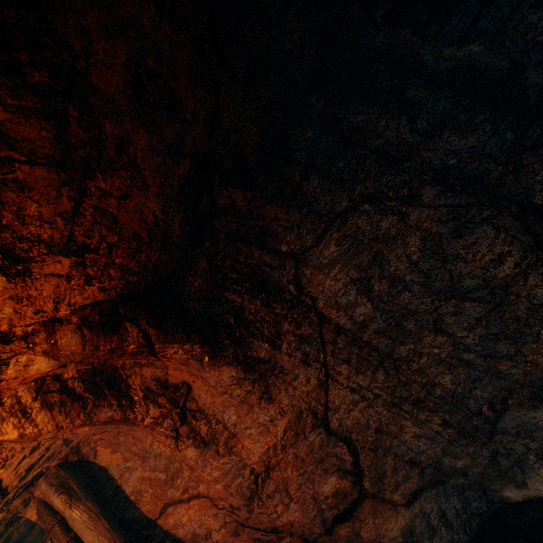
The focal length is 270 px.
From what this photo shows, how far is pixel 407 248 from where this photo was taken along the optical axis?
3.04m

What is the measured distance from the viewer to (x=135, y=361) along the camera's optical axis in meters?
3.29

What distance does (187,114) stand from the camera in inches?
90.0

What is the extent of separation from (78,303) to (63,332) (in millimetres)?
274

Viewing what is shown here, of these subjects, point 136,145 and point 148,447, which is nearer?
point 136,145

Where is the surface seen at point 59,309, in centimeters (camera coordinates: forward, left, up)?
(224, 175, -31)

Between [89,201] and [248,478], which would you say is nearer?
[89,201]

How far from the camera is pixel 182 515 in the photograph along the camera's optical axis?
144 inches

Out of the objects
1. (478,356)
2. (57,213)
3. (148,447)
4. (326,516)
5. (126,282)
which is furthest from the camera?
(148,447)

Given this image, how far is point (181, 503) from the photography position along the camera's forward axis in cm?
368

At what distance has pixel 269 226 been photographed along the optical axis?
3.38 meters

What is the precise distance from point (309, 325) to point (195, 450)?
2072 millimetres

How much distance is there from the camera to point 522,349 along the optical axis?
2.63 meters

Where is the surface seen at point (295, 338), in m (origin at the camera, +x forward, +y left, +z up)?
(3.47, -0.31, -0.86)

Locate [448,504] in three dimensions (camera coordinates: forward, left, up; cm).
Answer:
(318, -207, -273)

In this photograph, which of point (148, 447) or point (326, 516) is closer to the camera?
point (326, 516)

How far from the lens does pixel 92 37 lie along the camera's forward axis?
1507 mm

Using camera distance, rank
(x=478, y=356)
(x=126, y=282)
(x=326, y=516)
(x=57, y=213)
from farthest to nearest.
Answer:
(x=326, y=516) → (x=478, y=356) → (x=126, y=282) → (x=57, y=213)

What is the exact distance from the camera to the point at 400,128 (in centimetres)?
330

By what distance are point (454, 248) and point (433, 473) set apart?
269cm

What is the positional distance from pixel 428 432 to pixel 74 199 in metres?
4.19

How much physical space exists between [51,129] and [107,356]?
88.4 inches

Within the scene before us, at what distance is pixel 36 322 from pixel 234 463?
2.68m
